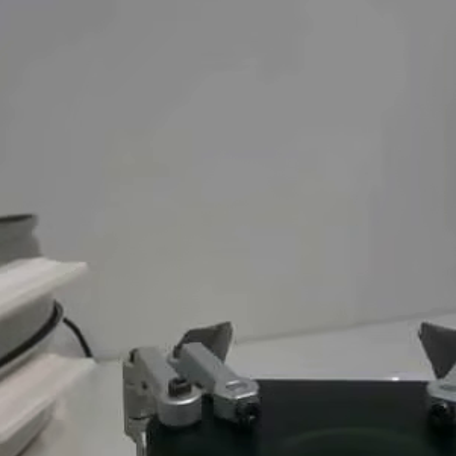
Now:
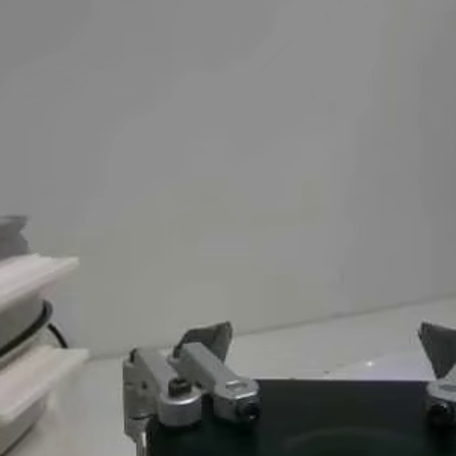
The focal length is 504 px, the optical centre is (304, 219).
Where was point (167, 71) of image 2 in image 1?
[192, 66]
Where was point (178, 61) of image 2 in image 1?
[203, 55]
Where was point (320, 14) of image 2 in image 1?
[351, 7]
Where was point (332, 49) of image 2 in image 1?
[363, 44]
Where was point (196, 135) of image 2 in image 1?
[220, 132]
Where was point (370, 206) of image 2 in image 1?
[399, 209]
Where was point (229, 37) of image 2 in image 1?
[256, 30]
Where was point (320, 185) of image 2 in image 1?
[347, 186]
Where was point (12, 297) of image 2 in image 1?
[12, 306]
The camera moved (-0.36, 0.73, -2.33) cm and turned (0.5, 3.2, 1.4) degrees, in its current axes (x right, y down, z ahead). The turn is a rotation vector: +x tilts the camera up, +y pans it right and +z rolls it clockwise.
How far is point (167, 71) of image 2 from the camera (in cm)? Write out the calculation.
Match in image 1: (192, 66)
Lens distortion: small
With the camera's turn undone = (192, 66) rotated by (-0.5, -3.2, -1.4) degrees = (159, 72)
Shift in x = 159 - 167 = -8 px, too small to triangulate
Depth: about 60.2 cm
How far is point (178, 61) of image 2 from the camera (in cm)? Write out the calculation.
Match in image 1: (203, 55)
Lens distortion: small
With the camera's turn undone = (203, 55) rotated by (-0.5, -3.2, -1.4) degrees = (170, 61)
Shift in x = 170 - 178 = -8 px, too small to triangulate
Depth: about 60.0 cm
